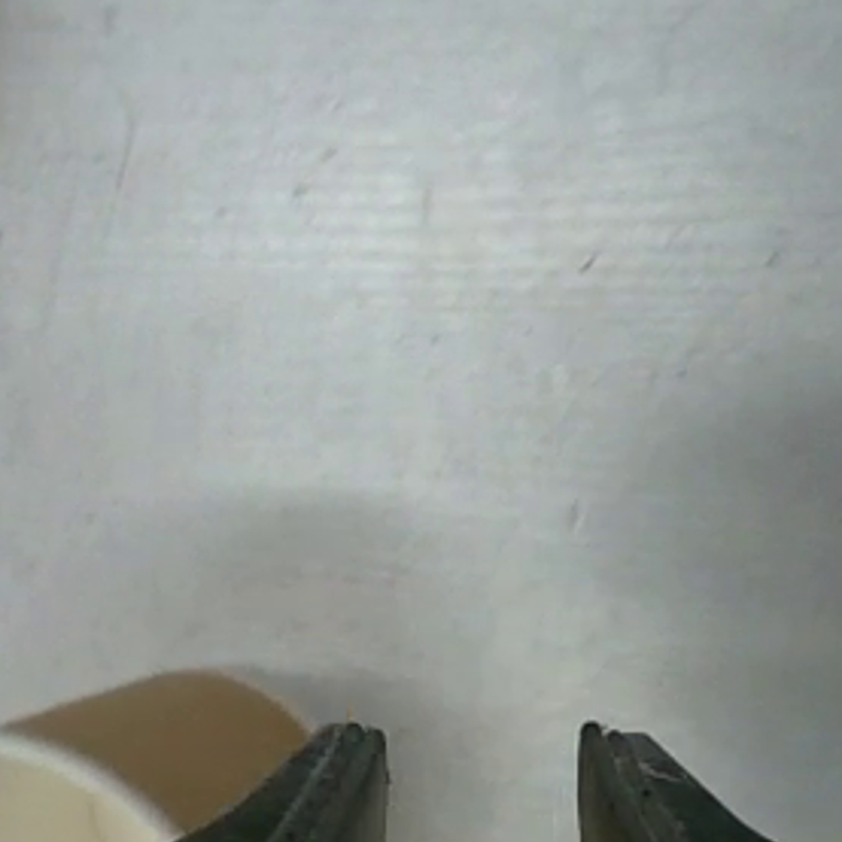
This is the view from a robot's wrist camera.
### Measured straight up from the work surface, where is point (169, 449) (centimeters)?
about 0.0 cm

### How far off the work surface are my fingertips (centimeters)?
about 10.6 cm

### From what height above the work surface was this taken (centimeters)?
about 24.6 cm

